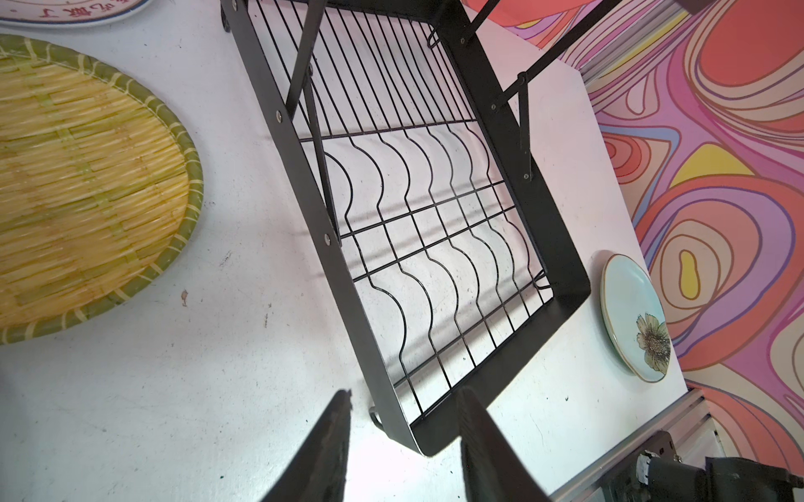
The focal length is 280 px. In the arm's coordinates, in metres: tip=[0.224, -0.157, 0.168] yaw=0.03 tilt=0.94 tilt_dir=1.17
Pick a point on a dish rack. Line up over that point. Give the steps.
Dish rack: pixel (450, 262)
Where the gripper would land: (300, 381)
Gap right in the picture: about 0.145 m
Gap up in the picture: about 0.111 m
Picture right, in the arm's axes = (cos(yaw), sin(yaw)) = (cos(0.03), sin(0.03)) = (1.000, 0.030)
Picture up, in the arm's axes = (-sin(yaw), cos(yaw)) = (-0.030, 1.000)
Move = gap right * picture right + gap up * picture up = 0.145 * (1.000, 0.030) + 0.111 * (-0.030, 1.000) = (0.142, 0.115) m
Goal = tip + move = (0.224, -0.157) + (0.142, 0.115) = (0.366, -0.042) m
Distance to move = sqrt(0.142^2 + 0.115^2) = 0.183 m
Lined up before the move (within 0.02 m)? 0.183 >= 0.02, so no
